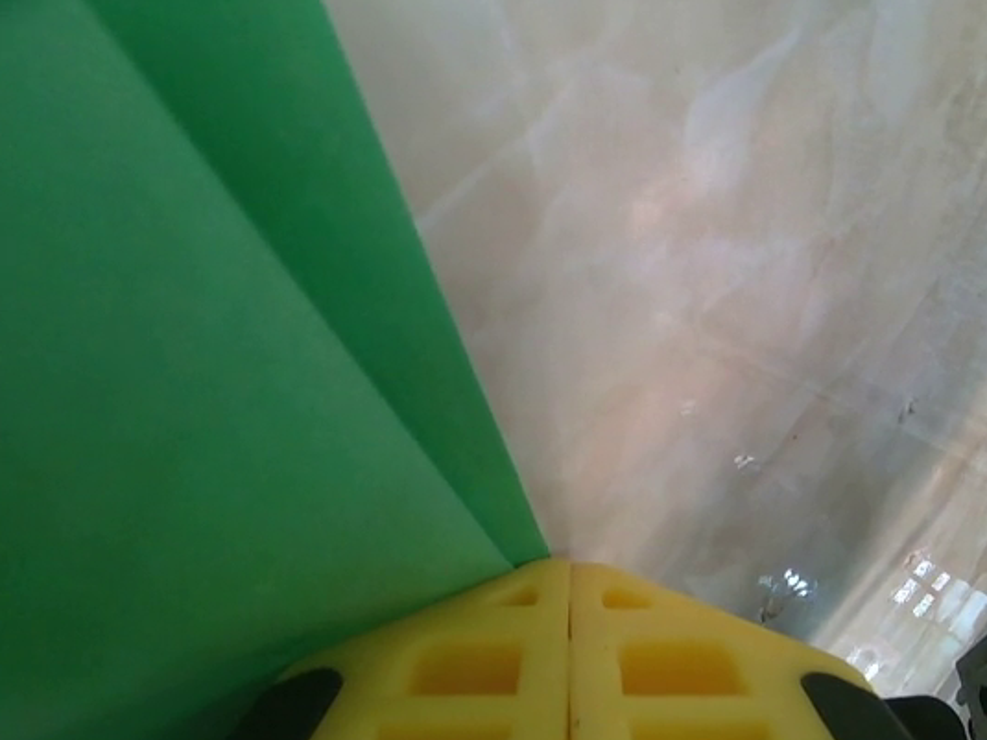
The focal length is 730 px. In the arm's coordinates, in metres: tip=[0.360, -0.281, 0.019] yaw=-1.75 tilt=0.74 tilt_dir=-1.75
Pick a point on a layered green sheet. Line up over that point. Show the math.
Layered green sheet: pixel (251, 464)
Spot straight below the gripper: (566, 591)
Error right in the picture ≈ -0.034 m
Error up in the picture ≈ 0.037 m
Picture right, in the arm's axes = (cos(yaw), sin(yaw)) = (cos(-1.75), sin(-1.75)) = (-0.178, -0.984)
Picture up, in the arm's axes = (-sin(yaw), cos(yaw)) = (0.984, -0.178)
Move = error right × picture right + error up × picture up = -0.034 × (-0.178, -0.984) + 0.037 × (0.984, -0.178) = (0.042, 0.027) m
Target = tip + move = (0.360, -0.281) + (0.042, 0.027) = (0.402, -0.254) m
Length of the move = √(0.042² + 0.027²) = 0.050 m
Lined up to begin with (within 0.02 m)? 0.050 ≥ 0.02, so no
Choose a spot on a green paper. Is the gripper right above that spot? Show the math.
Green paper: pixel (214, 504)
Spot straight below the gripper: (566, 591)
Error right in the picture ≈ -0.038 m
Error up in the picture ≈ 0.035 m
Picture right, in the arm's axes = (cos(yaw), sin(yaw)) = (cos(-1.75), sin(-1.75)) = (-0.178, -0.984)
Picture up, in the arm's axes = (-sin(yaw), cos(yaw)) = (0.984, -0.178)
Move = error right × picture right + error up × picture up = -0.038 × (-0.178, -0.984) + 0.035 × (0.984, -0.178) = (0.041, 0.031) m
Target = tip + move = (0.360, -0.281) + (0.041, 0.031) = (0.401, -0.250) m
Length of the move = √(0.041² + 0.031²) = 0.051 m
Lined up (within 0.02 m)? 0.051 ≥ 0.02, so no
